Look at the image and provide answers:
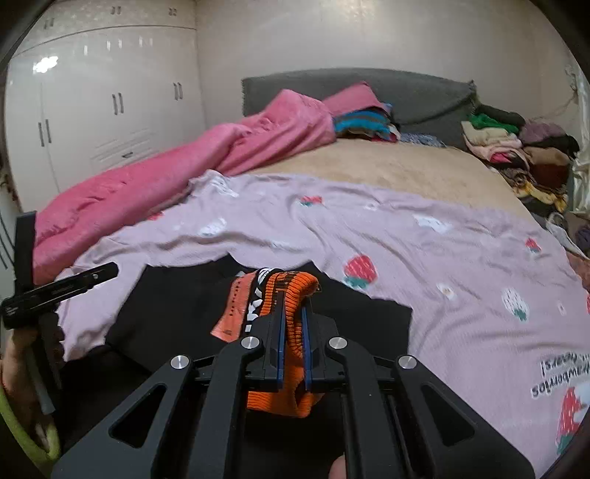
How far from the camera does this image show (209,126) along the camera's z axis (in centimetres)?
253.1

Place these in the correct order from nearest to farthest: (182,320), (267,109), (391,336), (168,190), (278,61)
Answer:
(391,336)
(182,320)
(168,190)
(267,109)
(278,61)

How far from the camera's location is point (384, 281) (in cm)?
31.1

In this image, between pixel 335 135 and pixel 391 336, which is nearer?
pixel 391 336

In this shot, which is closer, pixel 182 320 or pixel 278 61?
pixel 182 320

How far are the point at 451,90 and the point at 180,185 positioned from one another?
2.047m

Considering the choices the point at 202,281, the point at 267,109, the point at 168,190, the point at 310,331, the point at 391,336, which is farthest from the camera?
the point at 267,109

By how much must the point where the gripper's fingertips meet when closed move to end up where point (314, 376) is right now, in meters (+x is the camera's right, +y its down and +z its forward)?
(0.005, 0.004, -0.070)

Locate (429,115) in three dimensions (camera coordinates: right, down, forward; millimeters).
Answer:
(1094, -1023, 1369)

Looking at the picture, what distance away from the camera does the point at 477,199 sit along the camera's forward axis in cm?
57.1

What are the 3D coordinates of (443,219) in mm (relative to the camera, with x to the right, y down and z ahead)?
(347, -53, 437)

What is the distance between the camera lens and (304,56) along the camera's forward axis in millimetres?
1657

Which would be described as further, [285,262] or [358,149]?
[358,149]

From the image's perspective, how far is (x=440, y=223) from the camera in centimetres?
42.4

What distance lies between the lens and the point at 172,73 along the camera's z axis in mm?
1768

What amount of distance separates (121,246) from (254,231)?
1.125ft

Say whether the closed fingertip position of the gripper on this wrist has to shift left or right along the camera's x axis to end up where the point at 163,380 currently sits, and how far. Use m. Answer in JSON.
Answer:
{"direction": "left", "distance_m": 0.039}

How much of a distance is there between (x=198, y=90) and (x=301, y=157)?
2.290 metres

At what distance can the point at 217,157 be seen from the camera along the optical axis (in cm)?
81.0

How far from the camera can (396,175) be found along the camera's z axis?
2.466ft

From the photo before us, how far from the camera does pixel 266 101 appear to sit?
1.864 metres

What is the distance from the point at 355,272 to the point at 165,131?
2599 millimetres

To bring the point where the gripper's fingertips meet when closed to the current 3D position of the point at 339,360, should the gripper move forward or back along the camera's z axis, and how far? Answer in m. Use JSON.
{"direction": "back", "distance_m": 0.063}

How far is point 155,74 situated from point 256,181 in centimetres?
228.5

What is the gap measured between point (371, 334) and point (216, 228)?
34.7cm

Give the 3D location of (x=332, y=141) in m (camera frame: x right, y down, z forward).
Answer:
(0.249, -0.637, 1.314)

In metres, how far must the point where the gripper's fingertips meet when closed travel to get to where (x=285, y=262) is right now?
0.233
